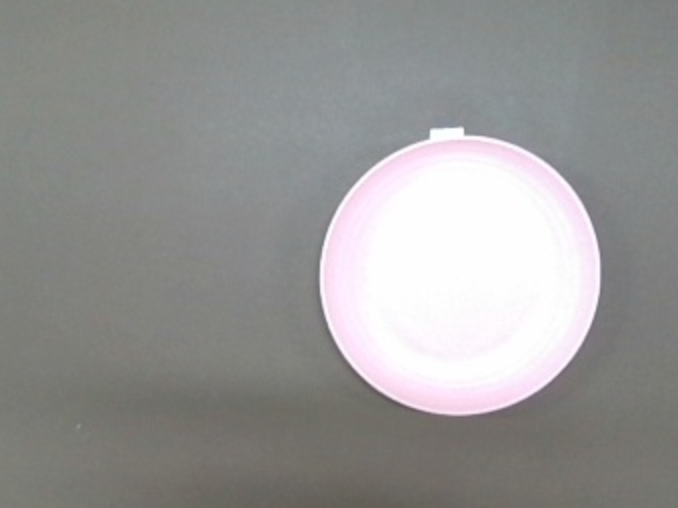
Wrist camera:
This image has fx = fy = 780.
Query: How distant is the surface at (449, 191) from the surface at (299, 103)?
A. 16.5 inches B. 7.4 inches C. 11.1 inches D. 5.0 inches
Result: D
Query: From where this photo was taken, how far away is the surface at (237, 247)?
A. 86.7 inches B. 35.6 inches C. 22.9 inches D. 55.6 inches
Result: C
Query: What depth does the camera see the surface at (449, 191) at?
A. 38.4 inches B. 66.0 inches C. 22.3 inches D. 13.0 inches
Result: C
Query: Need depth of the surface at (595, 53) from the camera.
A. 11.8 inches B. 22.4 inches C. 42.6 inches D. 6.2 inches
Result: B
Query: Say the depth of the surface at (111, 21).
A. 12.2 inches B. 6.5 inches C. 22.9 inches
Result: C
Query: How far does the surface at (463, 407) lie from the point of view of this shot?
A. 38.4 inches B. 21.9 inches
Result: B
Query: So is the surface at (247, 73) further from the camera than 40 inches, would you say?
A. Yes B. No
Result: B
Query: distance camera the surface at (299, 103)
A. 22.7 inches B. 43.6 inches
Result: A
